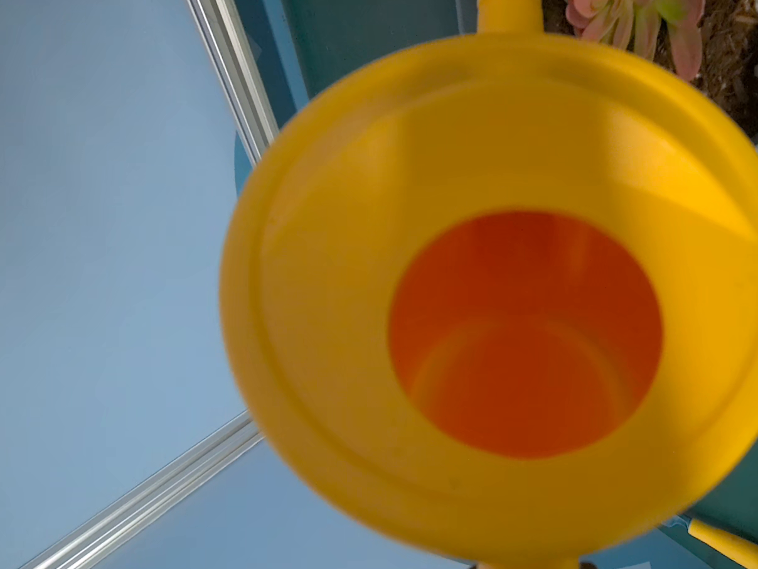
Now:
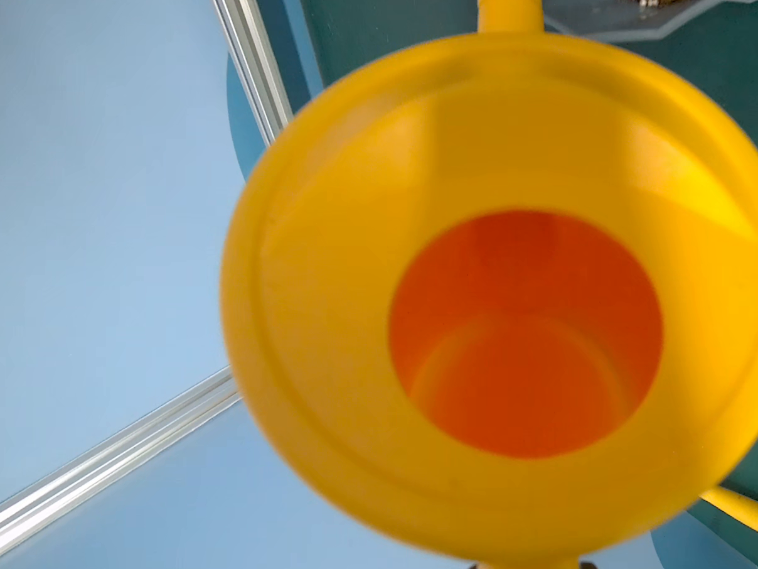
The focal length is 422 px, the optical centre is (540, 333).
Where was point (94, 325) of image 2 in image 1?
[109, 391]
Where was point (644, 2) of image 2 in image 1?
hidden
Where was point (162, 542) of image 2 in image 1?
out of view
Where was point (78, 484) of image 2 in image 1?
[92, 545]
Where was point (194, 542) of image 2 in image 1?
out of view
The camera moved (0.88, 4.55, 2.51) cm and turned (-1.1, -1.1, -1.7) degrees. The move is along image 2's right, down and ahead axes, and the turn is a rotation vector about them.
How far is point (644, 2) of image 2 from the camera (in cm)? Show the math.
In image 1: hidden, so can't triangulate
Estimated depth ≈ 17.4 cm
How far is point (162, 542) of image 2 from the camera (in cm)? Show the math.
In image 1: out of view, so can't triangulate
Estimated depth ≈ 48.4 cm
